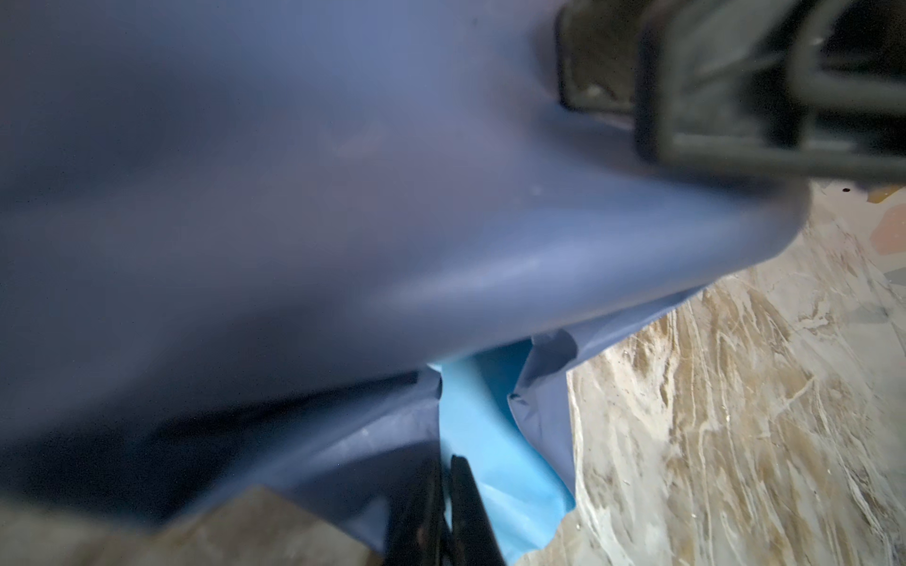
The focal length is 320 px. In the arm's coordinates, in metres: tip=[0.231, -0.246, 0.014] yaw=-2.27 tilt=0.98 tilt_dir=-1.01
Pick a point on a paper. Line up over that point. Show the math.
Paper: pixel (490, 441)
Spot straight below the gripper: (435, 481)
Gap right in the picture ≈ 0.017 m
Gap up in the picture ≈ 0.011 m
Picture right, in the arm's axes = (cos(yaw), sin(yaw)) = (cos(-2.27), sin(-2.27)) = (-0.644, -0.765)
Picture up, in the arm's axes = (-sin(yaw), cos(yaw)) = (0.765, -0.644)
Move = gap right · picture right + gap up · picture up = 0.017 · (-0.644, -0.765) + 0.011 · (0.765, -0.644) = (-0.003, -0.020) m
Goal = tip + move = (0.231, -0.246) + (-0.003, -0.020) = (0.228, -0.266) m
Distance to move = √((-0.003)² + (-0.020)²) = 0.02022 m
Lined up already (within 0.02 m)? 0.02022 ≥ 0.02, so no
